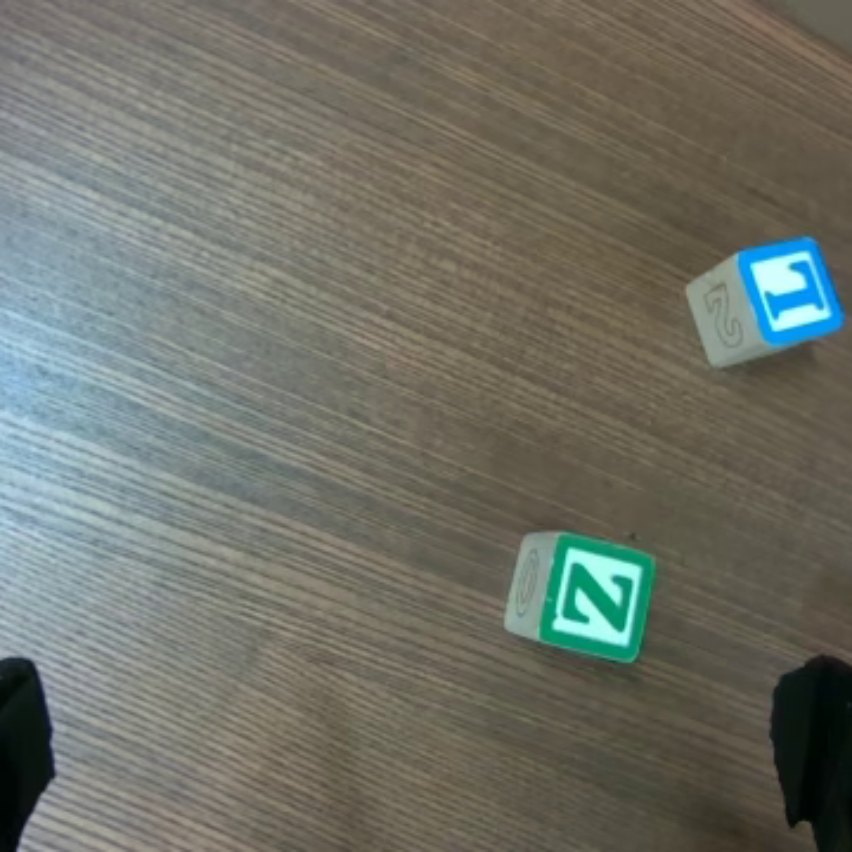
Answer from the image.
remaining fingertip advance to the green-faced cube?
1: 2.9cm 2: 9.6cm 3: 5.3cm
2: 9.6cm
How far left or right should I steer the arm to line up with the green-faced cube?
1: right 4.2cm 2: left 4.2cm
1: right 4.2cm
